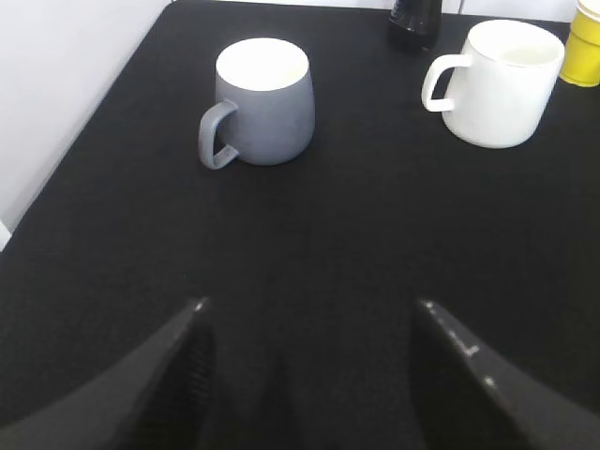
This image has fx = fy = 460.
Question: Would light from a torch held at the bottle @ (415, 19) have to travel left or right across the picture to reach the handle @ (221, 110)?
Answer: left

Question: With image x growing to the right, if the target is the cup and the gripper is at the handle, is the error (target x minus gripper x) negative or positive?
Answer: positive

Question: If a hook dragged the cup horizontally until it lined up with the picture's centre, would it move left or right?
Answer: left

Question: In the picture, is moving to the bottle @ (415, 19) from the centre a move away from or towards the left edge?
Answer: away from

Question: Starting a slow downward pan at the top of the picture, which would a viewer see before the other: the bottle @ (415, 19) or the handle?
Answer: the bottle

